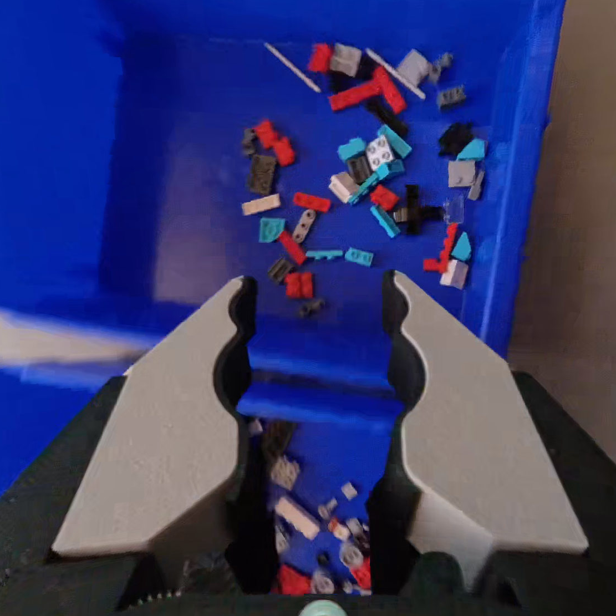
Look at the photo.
how far is pixel x=508, y=551 from pixel x=437, y=545 in real life
Answer in cm. No need to be exact. ~1 cm
how far is pixel x=371, y=286 from pixel x=67, y=174 in real life
Answer in cm. No need to be exact. ~21 cm
how far is pixel x=133, y=406 from pixel x=447, y=225 in real life
Answer in cm. No need to be exact. ~25 cm
Depth reading at pixel x=508, y=551? Answer in cm. No need to be exact. Depth: 6 cm.
